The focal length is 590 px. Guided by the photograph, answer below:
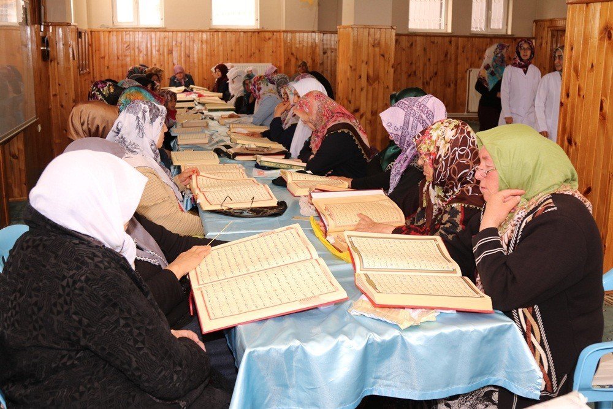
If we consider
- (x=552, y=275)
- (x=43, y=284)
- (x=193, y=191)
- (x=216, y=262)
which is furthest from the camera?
(x=193, y=191)

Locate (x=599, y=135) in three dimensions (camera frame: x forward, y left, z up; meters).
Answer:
(3.36, -1.68, 0.40)

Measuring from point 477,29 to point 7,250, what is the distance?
12.1 meters

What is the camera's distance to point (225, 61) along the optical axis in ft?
42.7

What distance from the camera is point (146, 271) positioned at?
210 cm

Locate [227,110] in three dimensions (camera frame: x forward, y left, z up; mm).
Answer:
(7965, 1076, 1280)

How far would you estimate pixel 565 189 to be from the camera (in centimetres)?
185

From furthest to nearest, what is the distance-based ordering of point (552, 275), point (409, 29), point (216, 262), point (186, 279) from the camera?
1. point (409, 29)
2. point (186, 279)
3. point (216, 262)
4. point (552, 275)

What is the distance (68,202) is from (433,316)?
39.5 inches

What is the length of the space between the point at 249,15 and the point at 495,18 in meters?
5.35

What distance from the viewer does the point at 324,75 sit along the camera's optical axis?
13.0 metres

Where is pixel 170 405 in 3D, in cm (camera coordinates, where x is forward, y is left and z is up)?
(156, 36, -53)

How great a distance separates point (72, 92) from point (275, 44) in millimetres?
6037

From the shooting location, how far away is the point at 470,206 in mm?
2260

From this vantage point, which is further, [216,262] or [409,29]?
[409,29]

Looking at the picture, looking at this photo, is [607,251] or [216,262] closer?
[216,262]

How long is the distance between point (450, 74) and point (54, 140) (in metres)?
8.31

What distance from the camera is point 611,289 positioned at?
2.33 metres

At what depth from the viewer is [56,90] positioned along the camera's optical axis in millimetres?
7723

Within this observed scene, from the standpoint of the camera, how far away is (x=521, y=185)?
6.57 ft

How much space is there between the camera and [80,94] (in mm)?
8945

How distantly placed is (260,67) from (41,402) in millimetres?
11734

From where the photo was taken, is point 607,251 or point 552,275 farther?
point 607,251
